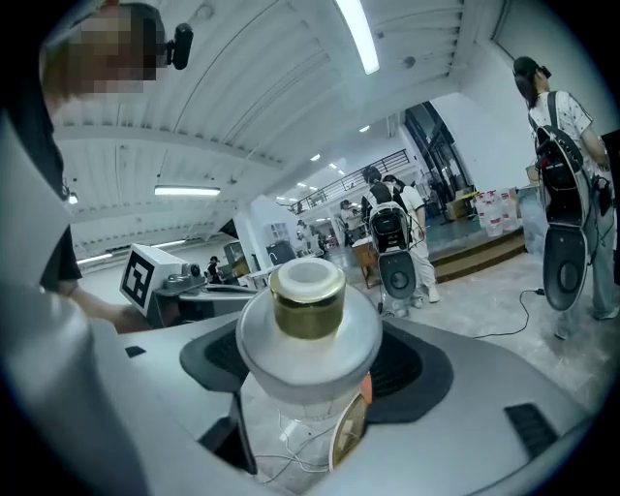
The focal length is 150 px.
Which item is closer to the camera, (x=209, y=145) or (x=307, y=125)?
(x=209, y=145)

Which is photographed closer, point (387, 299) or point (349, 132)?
point (387, 299)

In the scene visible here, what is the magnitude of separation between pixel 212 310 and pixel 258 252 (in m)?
3.92

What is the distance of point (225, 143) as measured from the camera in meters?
1.83

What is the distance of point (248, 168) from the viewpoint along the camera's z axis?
270.5 cm

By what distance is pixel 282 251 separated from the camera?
12.746ft

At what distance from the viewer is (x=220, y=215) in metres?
4.46

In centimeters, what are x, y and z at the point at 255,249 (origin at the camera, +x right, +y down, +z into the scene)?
(-149.0, 15.5, 386.2)

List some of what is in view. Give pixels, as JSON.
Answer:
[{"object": "small container", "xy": [307, 328]}]

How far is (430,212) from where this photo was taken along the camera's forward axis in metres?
4.92

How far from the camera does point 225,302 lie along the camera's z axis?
14.4 centimetres

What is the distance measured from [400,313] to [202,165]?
357.3cm

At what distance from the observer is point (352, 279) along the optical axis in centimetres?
279.2

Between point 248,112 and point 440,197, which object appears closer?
point 248,112

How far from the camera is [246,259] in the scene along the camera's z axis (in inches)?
178.22

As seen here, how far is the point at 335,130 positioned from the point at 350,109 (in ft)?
1.46

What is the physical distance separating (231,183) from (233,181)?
0.07m

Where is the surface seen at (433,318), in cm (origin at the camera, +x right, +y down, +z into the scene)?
(115.8, 69.8, 104.3)
